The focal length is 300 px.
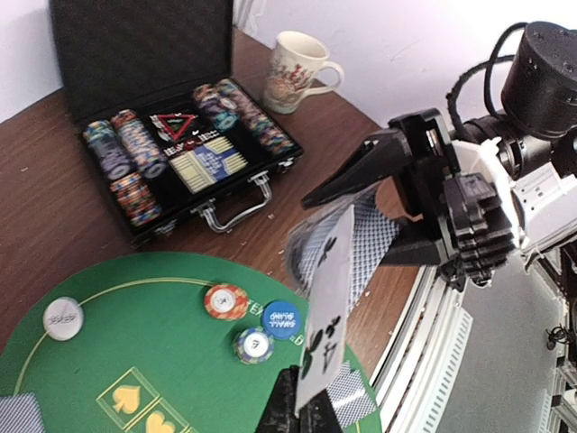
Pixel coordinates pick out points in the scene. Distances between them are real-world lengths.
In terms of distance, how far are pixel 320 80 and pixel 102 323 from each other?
2.227 feet

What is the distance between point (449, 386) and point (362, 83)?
0.674m

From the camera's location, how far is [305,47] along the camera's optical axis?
48.6cm

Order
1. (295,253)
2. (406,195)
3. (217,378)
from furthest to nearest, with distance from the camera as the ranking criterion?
(217,378)
(406,195)
(295,253)

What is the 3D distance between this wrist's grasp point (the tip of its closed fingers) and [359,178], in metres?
0.122

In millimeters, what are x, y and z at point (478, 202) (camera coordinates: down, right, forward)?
(-9, 70, 103)

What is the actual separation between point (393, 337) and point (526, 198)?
314 mm

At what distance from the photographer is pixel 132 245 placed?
1.100 ft

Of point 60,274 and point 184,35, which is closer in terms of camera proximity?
point 60,274

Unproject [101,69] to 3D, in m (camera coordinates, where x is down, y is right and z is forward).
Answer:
(-0.218, -0.274, 0.326)

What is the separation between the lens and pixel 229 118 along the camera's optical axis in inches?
17.60

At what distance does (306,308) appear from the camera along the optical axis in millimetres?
380

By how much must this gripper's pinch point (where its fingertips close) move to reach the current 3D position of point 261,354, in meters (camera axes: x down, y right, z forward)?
(0.088, -0.040, 0.217)

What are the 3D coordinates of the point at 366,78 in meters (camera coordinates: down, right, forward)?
(-0.356, 0.168, 0.663)

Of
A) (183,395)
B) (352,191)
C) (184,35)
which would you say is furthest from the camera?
(184,35)

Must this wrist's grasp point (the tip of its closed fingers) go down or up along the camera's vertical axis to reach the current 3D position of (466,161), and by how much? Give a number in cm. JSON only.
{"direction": "up", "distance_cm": 8.9}

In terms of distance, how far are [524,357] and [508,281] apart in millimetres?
181

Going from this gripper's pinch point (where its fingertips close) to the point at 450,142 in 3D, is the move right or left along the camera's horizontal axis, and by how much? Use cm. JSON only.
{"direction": "right", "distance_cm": 9.3}

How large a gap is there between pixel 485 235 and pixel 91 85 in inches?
18.50

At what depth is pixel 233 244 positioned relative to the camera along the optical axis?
1.282 ft

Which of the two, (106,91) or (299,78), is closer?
(106,91)

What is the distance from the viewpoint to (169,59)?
0.402 meters

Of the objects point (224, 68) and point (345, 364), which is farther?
point (224, 68)

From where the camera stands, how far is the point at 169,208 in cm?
34.3

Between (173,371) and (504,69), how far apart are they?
0.752 m

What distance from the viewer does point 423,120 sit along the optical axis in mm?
163

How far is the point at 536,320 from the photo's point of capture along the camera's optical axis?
1.843ft
